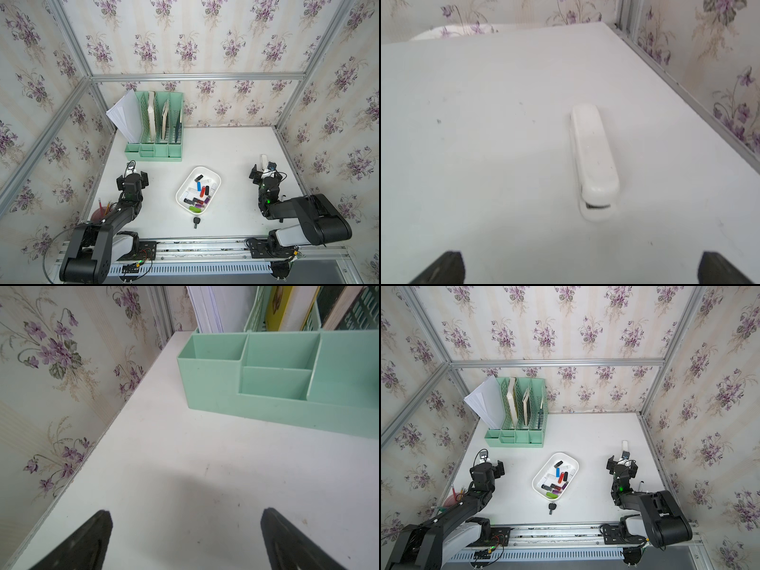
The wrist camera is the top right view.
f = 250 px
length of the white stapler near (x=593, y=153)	10.1 cm
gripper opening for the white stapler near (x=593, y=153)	3.0 cm
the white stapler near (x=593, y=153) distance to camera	19.8 cm
